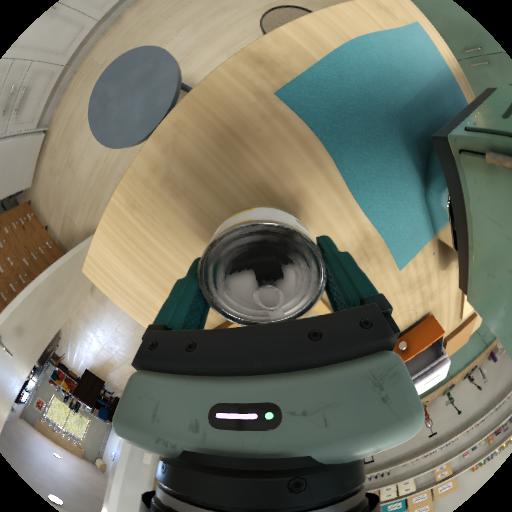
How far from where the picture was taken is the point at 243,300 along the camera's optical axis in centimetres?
13.5

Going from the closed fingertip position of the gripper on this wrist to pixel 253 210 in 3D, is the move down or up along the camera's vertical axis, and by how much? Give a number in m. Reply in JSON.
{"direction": "up", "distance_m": 0.035}

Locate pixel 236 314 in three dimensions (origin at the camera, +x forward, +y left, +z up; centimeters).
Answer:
(14.2, 1.5, -4.4)

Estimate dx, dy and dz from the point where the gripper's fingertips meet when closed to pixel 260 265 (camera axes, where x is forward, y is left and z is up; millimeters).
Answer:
(-33, 2, -1)

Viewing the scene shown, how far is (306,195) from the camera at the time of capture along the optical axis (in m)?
0.192

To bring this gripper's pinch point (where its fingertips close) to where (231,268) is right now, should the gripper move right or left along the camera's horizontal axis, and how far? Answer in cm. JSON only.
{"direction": "left", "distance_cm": 2.1}

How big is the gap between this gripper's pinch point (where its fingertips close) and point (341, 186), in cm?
12.0

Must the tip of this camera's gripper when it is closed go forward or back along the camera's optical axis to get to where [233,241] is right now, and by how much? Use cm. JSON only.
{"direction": "back", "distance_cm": 4.0}

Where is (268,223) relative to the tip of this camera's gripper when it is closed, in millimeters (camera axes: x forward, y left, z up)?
(-50, -1, 22)

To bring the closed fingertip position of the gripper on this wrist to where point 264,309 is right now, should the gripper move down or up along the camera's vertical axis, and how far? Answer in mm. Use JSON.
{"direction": "down", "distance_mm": 34}

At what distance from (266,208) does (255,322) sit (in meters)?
0.086

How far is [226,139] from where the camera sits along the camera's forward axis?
0.166 m

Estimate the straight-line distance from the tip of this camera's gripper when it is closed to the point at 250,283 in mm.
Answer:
31

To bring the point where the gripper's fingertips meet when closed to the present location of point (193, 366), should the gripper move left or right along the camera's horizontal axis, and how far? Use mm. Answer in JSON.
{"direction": "left", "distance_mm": 26}

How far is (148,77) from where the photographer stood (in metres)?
0.280

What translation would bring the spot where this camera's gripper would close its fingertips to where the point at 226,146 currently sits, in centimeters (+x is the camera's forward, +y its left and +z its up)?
(1.6, 3.4, 11.3)

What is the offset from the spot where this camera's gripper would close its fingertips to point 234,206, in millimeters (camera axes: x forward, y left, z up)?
(47, 28, 57)

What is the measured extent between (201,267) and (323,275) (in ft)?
0.260

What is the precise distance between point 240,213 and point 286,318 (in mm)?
85

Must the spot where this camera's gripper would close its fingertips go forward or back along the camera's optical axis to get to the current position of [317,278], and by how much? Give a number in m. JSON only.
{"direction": "back", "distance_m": 0.029}
